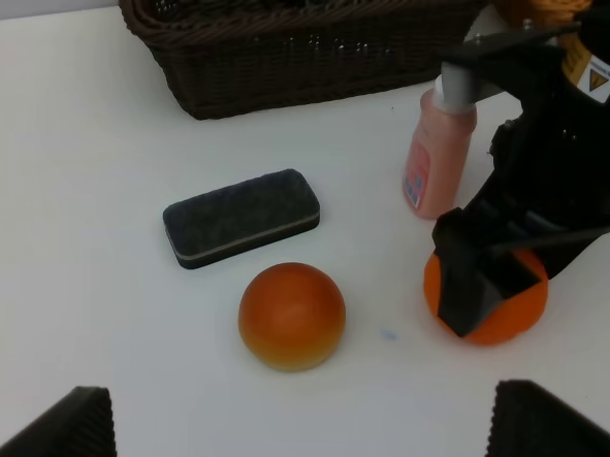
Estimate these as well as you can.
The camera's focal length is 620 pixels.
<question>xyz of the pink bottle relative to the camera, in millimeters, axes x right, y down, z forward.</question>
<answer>(103, -65, 424)</answer>
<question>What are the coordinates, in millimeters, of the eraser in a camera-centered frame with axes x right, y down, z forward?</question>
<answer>(-31, -25, 457)</answer>
